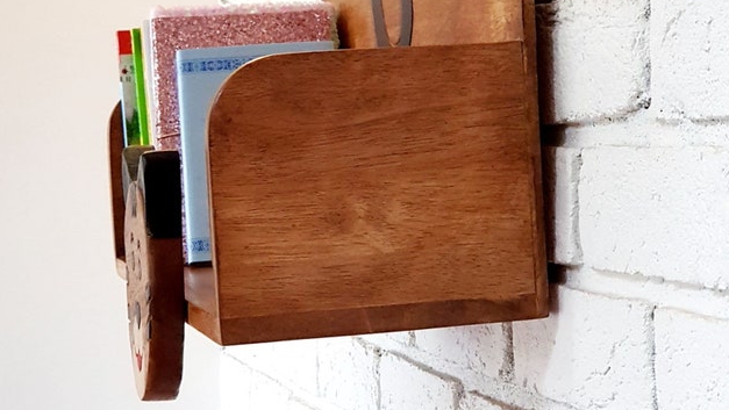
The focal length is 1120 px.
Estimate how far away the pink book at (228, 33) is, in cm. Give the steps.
Edges: (143, 39), (336, 39)
Actual size: about 13.8 cm
Size in the image = 336 - 143 = 193 px
Distance from the camera = focal length * actual size / size in the image = 1120 * 13.8 / 193 = 80.1 cm
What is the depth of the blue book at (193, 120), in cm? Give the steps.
Edges: (209, 47), (209, 263)
Actual size: about 14.2 cm
Size in the image = 263 - 47 = 216 px
Distance from the camera = focal length * actual size / size in the image = 1120 * 14.2 / 216 = 73.6 cm
